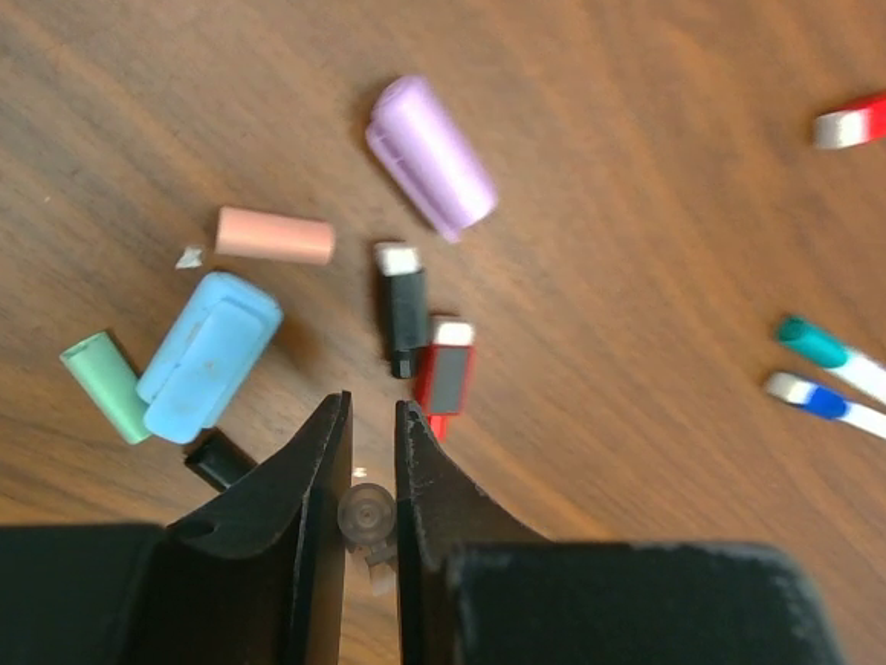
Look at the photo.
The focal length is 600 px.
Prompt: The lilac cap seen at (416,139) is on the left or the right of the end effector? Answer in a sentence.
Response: Relative to my fingers, the lilac cap seen at (416,139) is on my right.

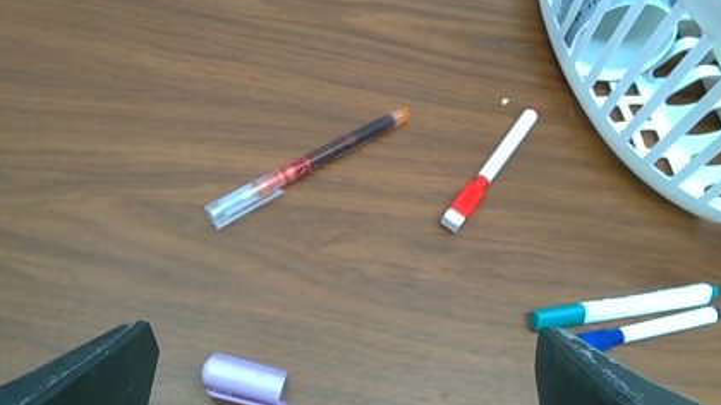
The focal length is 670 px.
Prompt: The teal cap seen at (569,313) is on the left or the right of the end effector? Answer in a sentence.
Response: Relative to my fingers, the teal cap seen at (569,313) is on my right.

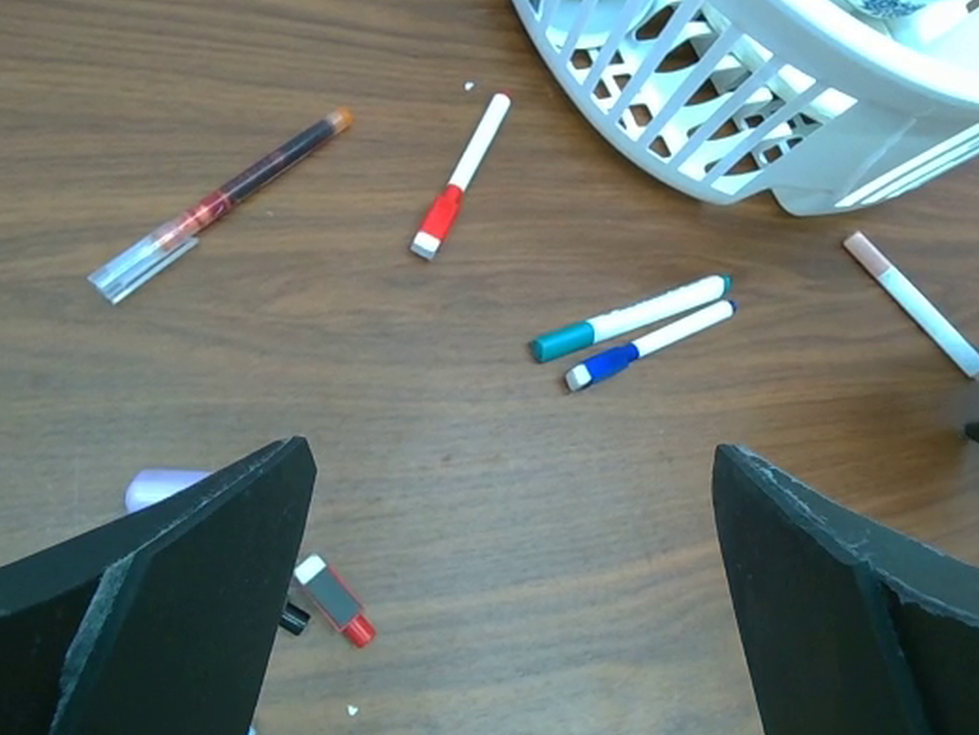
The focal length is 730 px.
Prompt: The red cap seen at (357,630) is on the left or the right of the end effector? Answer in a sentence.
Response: Relative to my fingers, the red cap seen at (357,630) is on my left.

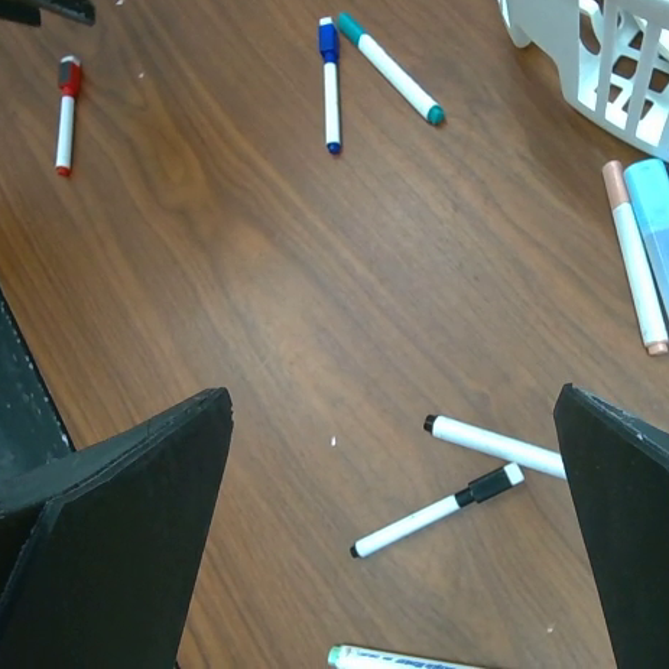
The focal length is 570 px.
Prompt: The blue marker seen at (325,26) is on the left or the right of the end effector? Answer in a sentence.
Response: Relative to my fingers, the blue marker seen at (325,26) is on my left.

